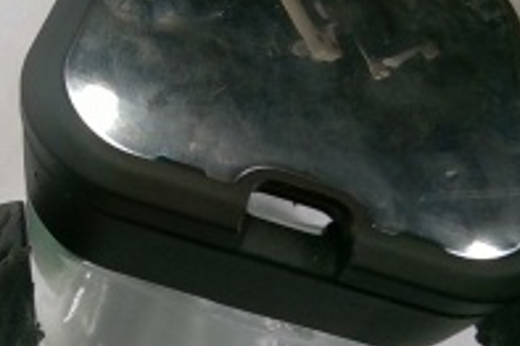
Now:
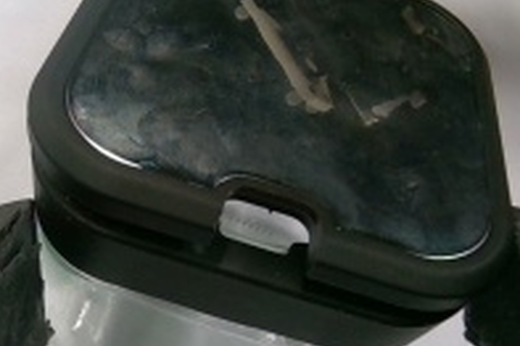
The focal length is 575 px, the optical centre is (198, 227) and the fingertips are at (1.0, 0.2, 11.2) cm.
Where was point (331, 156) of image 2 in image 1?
[363, 142]
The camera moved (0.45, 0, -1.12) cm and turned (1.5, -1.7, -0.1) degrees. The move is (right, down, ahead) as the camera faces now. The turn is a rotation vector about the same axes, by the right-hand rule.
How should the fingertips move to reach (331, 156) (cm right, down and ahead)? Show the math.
Match in image 1: (363, 142)
Lens distortion: small
Without the rotation = (363, 142) rotated by (-1.5, 1.7, 0.1) degrees = (381, 157)
Disparity in x = 381 - 331 = 50 px
Pixels from centre = 381 - 198 = 183 px
Depth = (focal length * move right - pixels from centre * move ahead) / disparity = (575 * 0.45 - 183 * (-1.12)) / 50 = (258.75 - (-204.96)) / 50 = 463.71 / 50 = 9.3 cm
Right of the camera = (x - centre x) * depth / focal length = (331 - 198) * 9.3 / 575 = 2.2 cm
Down from the camera = (y - centre y) * depth / focal length = (156 - 227) * 9.3 / 575 = -1.1 cm
Offset = (right, down, depth) - fingertips = (2.2, -1.1, 9.3) - (1.0, 0.2, 11.2) = (1.2, -1.3, -1.9) cm
Between the fingers? no
